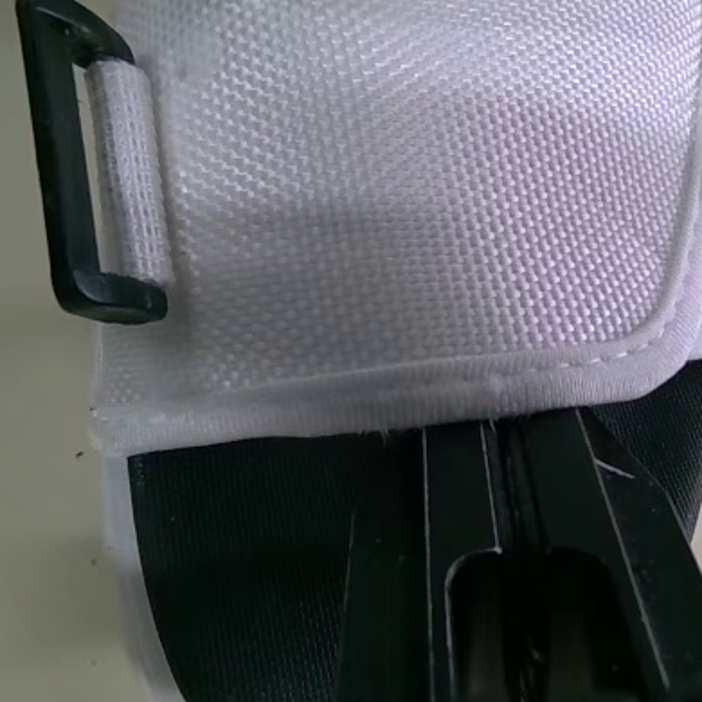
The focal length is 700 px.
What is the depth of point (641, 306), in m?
0.077
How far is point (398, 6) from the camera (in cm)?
7.8
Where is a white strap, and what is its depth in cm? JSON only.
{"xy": [126, 159], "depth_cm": 7.5}
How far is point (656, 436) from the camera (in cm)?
9.6
